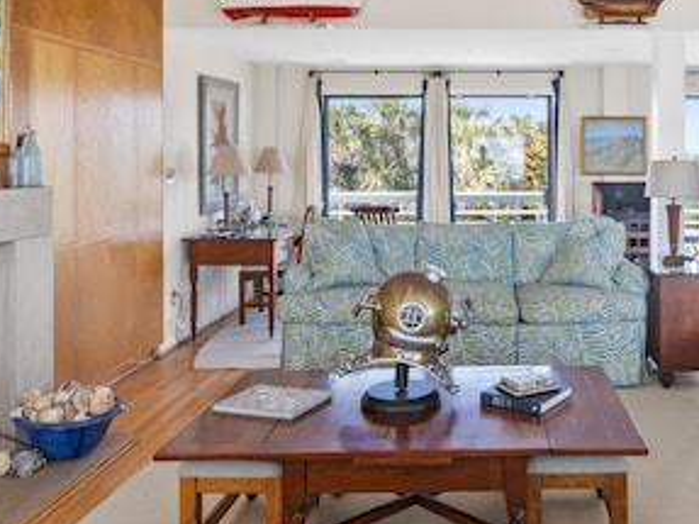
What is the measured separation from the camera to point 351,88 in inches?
325

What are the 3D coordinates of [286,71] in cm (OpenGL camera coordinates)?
(-62, 195, -824)

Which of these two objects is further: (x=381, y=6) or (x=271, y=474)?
(x=381, y=6)

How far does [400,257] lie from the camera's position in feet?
16.3

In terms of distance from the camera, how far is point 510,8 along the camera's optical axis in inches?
199

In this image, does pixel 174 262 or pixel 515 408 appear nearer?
pixel 515 408

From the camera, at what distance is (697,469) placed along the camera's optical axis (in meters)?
3.26

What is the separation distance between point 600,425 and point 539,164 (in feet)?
19.4

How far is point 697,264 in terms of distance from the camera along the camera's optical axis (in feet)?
15.3

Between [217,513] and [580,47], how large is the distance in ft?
15.1

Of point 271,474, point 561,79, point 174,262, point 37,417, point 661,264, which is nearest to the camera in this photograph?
point 271,474

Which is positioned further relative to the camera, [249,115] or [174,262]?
[249,115]

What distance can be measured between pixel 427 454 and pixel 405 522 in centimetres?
61

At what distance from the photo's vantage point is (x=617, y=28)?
490 cm

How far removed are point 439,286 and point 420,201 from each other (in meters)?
5.71

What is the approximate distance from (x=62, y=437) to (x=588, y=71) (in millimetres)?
6045

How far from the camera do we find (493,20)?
5.13 m

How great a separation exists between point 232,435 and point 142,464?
3.92 ft

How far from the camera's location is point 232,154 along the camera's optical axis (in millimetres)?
6400

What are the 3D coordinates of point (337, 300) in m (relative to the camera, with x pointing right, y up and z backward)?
(-0.04, -0.20, -4.59)

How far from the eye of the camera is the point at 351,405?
291 centimetres

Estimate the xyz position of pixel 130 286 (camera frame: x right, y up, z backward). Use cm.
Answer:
(-123, -11, -505)

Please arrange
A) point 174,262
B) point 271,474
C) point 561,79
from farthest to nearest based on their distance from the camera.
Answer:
point 561,79, point 174,262, point 271,474
